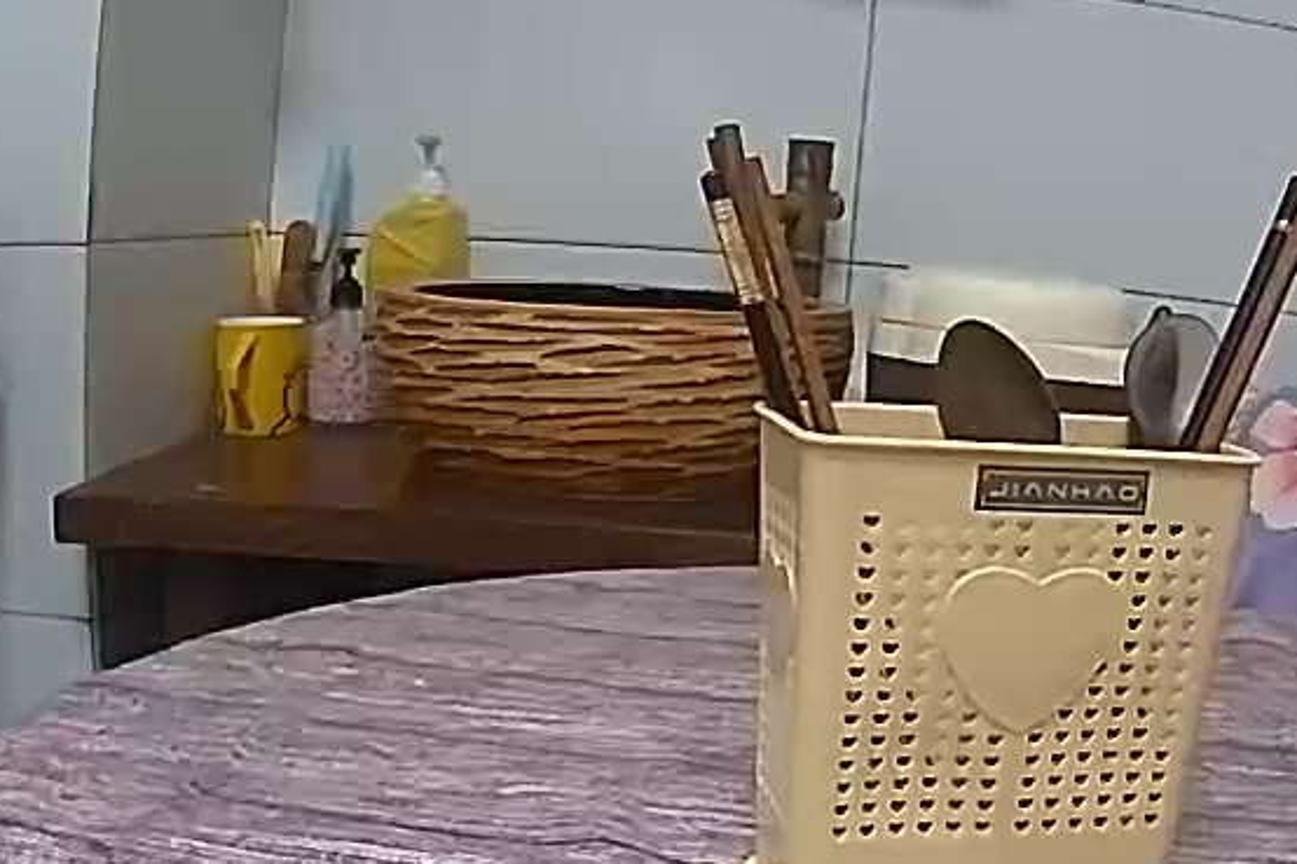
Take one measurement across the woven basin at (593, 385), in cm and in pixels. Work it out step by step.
Actual size ≈ 13.8 cm
Opposite edges: (559, 477), (569, 283)
Size in pixels = √((569 - 559)² + (477 - 283)²) = 194 px
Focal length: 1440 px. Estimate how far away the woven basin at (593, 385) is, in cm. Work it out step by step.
Distance = focal length × actual size / size in pixels = 1440 × 13.8 / 194 = 102.4 cm
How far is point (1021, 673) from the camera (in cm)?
41.3
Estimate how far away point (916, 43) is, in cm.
132.8
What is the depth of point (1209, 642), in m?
0.427
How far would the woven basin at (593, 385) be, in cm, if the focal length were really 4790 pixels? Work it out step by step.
Distance = focal length × actual size / size in pixels = 4790 × 13.8 / 194 = 340.7 cm
